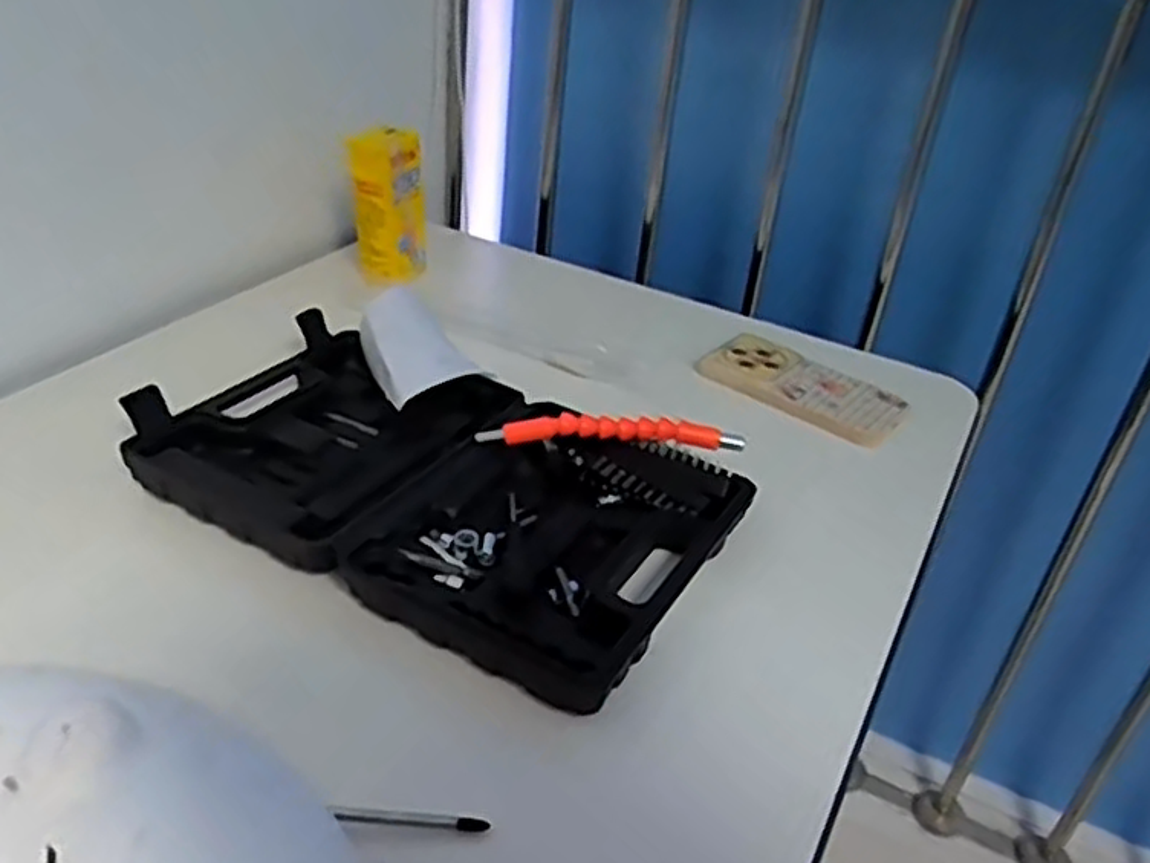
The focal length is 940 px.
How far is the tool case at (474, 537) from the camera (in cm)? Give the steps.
Opposite edges: (125, 395), (644, 655)
Actual size: about 35.9 cm
Size in pixels = sqrt((644 - 125)^2 + (655 - 395)^2) = 580 px
Distance = focal length * actual size / size in pixels = 940 * 35.9 / 580 = 58.2 cm
